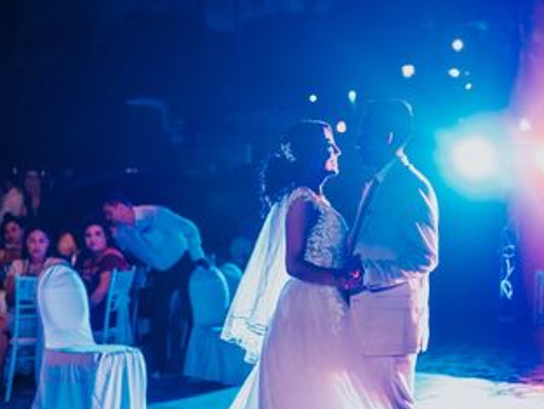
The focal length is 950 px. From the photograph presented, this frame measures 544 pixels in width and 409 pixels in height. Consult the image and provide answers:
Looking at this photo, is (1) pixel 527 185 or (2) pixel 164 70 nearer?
(1) pixel 527 185

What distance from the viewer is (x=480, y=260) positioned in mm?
11890

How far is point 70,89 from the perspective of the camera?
57.5 ft

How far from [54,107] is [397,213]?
14603mm

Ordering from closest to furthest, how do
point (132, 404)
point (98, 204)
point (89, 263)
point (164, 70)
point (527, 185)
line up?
point (132, 404) → point (89, 263) → point (527, 185) → point (98, 204) → point (164, 70)

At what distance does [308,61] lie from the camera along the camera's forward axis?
19390 millimetres

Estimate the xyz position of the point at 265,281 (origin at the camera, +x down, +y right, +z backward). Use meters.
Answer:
(0.33, -0.03, -4.14)

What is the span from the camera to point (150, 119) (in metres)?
21.0

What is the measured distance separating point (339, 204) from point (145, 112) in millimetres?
7741

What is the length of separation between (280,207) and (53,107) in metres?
14.1

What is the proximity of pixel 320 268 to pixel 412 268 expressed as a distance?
36 cm

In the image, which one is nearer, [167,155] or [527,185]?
[527,185]

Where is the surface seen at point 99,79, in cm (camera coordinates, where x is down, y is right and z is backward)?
(-235, -322, -1807)

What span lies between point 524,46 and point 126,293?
18.2ft

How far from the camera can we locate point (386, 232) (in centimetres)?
370

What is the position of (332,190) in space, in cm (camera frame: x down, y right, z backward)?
(-22, 94, -1458)

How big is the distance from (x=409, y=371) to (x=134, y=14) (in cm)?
1654

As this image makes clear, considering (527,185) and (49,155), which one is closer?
(527,185)

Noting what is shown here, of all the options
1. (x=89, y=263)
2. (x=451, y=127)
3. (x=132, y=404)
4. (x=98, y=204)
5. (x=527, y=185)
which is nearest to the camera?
(x=132, y=404)

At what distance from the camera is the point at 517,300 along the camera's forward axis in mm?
10470

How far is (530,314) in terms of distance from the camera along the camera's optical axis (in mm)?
10499

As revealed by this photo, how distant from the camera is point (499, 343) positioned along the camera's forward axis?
9438 mm

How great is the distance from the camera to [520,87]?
35.0ft
